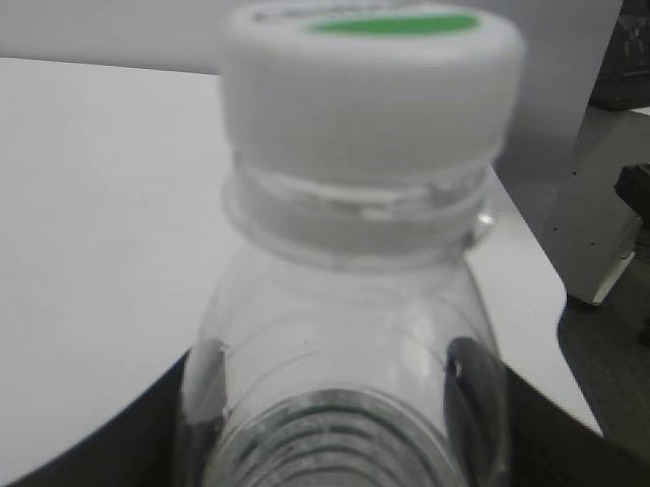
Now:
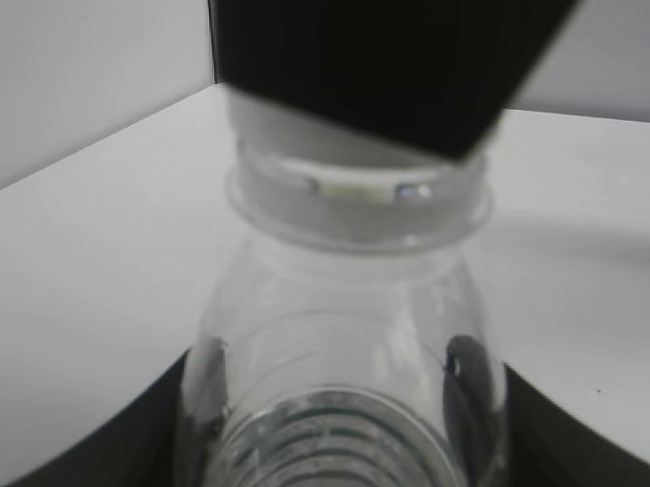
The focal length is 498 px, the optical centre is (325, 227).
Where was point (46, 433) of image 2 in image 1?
out of view
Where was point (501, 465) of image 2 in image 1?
on the gripper
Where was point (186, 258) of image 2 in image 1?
out of view
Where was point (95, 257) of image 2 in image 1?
out of view
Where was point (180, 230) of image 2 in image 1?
out of view
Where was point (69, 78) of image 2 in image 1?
out of view
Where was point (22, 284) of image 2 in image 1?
out of view
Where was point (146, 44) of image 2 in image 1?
out of view
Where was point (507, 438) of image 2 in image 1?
on the gripper
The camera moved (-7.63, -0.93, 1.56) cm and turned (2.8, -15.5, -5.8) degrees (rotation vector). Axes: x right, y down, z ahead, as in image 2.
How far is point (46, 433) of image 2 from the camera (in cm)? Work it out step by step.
Same point in image 1: out of view, so can't triangulate
Estimated depth ≈ 21.2 cm
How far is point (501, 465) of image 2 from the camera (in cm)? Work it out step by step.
Same point in image 1: it moves with the camera, so can't triangulate
Estimated depth ≈ 8.8 cm
